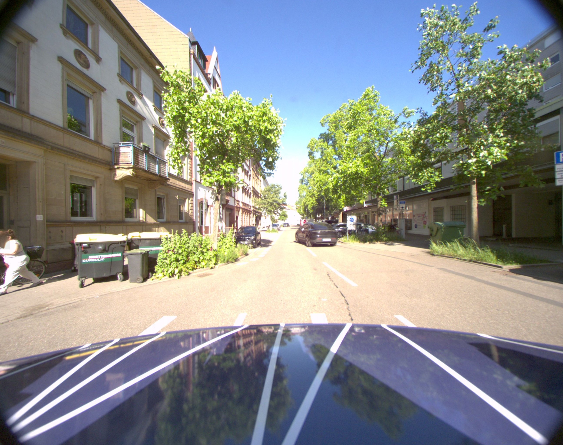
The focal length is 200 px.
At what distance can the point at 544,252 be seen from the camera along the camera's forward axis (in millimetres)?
8899

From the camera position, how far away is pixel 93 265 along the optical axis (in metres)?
5.17

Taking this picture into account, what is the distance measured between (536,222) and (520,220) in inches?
43.5

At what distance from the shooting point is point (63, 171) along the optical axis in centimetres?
688

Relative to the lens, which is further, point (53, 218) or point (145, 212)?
point (145, 212)

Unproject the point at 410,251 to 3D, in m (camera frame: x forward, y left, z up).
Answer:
(11.28, -7.30, -1.51)

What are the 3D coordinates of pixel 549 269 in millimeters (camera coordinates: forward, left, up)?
(6603, -8918, -1508)

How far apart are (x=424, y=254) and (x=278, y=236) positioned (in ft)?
53.2

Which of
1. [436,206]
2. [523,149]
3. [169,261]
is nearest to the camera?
[169,261]

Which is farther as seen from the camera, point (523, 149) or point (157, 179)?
point (157, 179)

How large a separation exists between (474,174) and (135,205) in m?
15.4

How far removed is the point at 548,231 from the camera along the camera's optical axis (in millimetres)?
14043

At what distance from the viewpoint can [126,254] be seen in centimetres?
622

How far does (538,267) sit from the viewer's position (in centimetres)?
689

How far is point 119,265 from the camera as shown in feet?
18.3

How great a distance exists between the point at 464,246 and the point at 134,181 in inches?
627

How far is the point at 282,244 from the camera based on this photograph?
52.7 feet

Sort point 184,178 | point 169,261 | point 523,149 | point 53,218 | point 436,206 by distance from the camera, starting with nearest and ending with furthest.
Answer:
point 169,261 → point 53,218 → point 523,149 → point 184,178 → point 436,206

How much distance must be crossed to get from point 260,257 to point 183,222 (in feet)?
26.4

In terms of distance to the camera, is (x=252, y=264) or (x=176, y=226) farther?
(x=176, y=226)

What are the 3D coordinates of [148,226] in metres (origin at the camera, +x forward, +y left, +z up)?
(10.79, 7.33, -0.07)

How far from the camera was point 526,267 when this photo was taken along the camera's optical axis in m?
6.94

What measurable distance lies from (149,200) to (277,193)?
21962 millimetres
